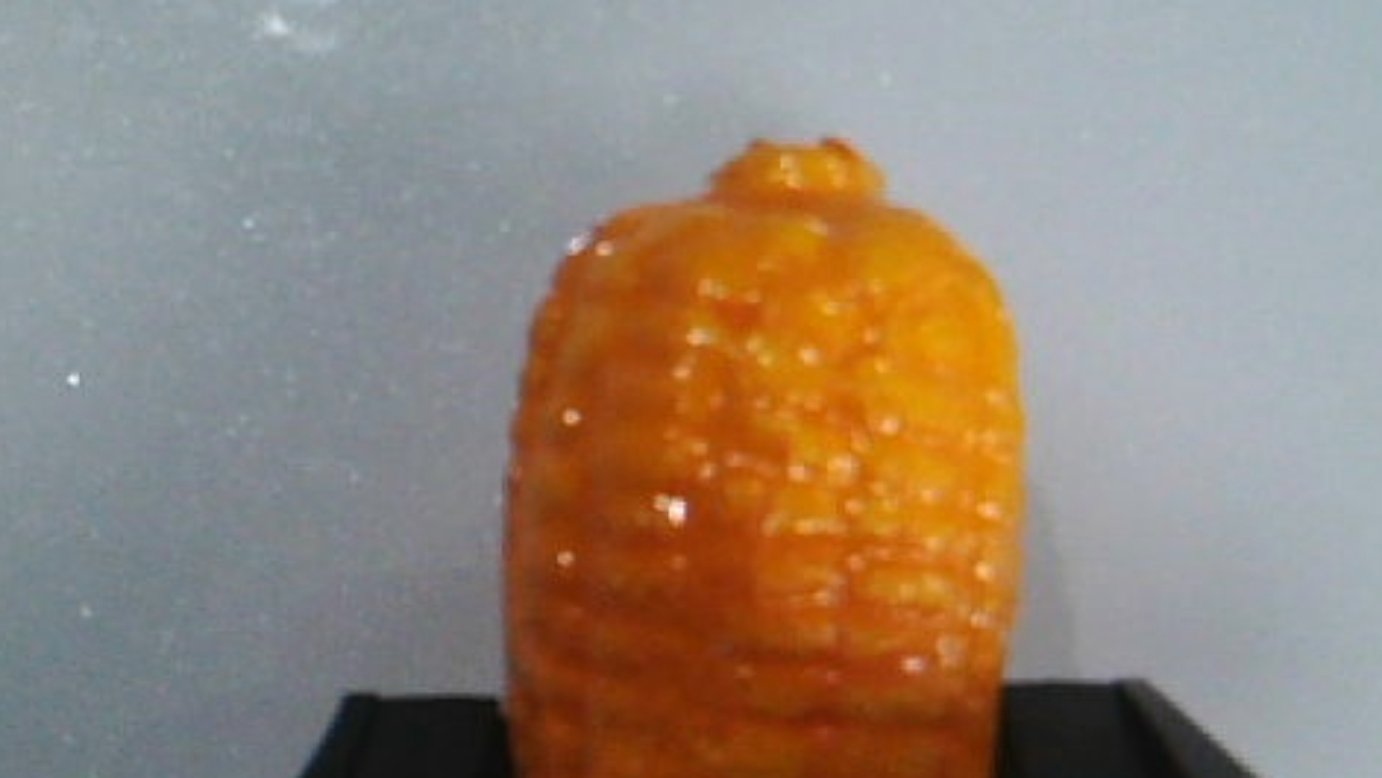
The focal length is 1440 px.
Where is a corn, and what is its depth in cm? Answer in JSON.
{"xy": [764, 676], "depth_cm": 9.7}
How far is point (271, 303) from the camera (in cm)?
14.6
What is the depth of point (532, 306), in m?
0.147
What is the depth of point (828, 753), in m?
0.097
